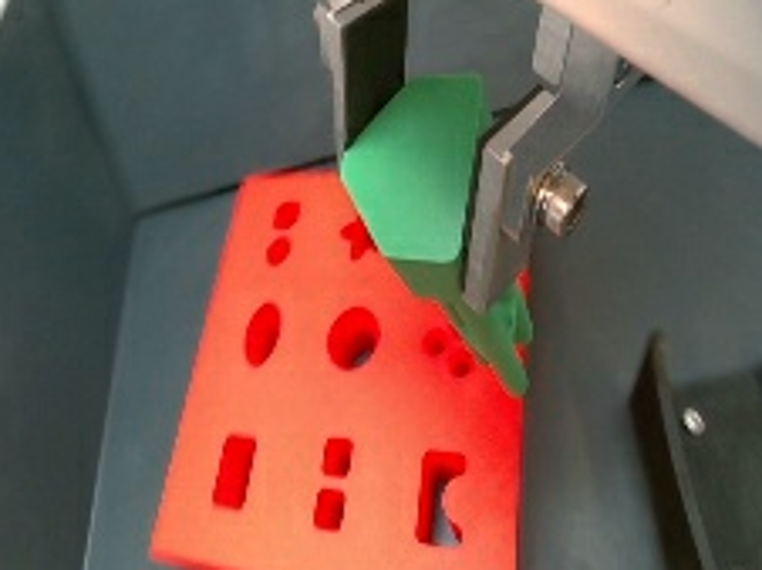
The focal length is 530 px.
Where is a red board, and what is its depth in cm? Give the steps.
Position in the image: (332, 413)
Edges: (196, 359), (521, 421)
Size in pixels = sqrt((521 - 196)^2 + (421 - 359)^2) = 331 px
Actual size: about 22.9 cm
Depth = focal length * actual size / size in pixels = 530 * 22.9 / 331 = 36.7 cm
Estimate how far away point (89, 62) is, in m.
0.482
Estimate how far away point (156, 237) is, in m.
0.506
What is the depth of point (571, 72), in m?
0.100
